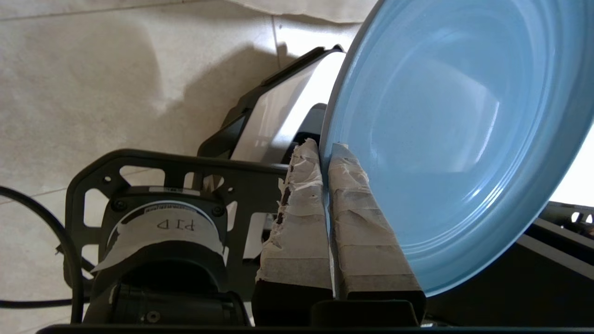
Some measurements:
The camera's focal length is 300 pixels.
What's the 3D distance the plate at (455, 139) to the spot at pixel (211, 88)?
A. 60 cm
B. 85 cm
A
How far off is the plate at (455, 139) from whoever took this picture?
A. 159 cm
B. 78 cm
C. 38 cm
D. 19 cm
D
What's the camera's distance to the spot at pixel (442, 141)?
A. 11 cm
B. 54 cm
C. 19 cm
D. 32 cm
C
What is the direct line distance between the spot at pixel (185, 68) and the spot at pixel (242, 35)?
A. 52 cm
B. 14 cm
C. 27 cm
B
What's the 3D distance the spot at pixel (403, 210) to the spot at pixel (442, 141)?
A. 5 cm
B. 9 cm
A
